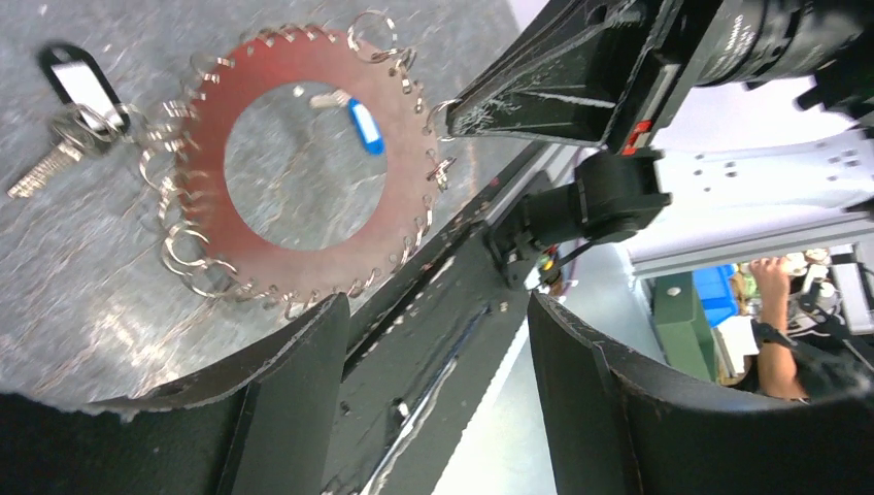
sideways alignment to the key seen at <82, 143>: 168 mm left
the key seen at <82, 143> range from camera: 208 mm
